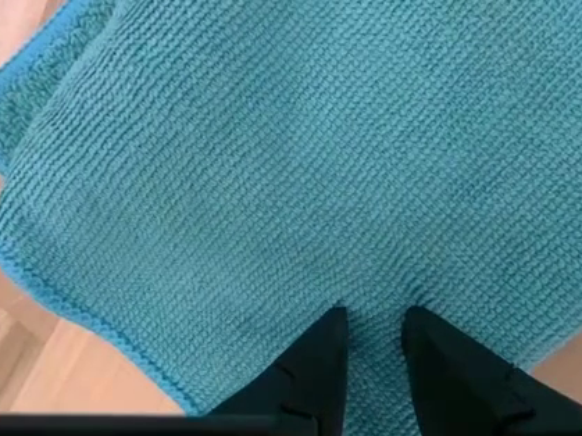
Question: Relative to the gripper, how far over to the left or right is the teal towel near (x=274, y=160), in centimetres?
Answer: 2.6 cm left.

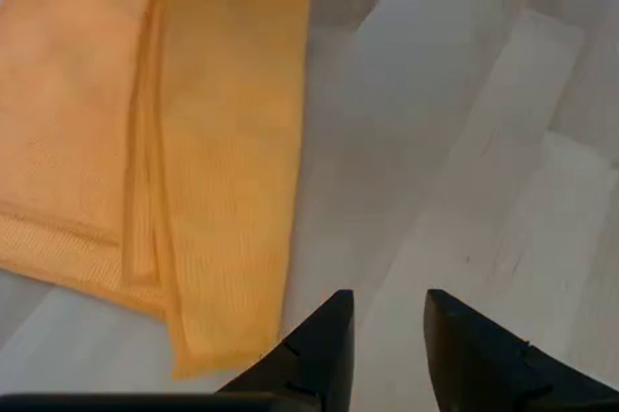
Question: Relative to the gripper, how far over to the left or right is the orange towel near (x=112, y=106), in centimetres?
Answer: 14.5 cm left.

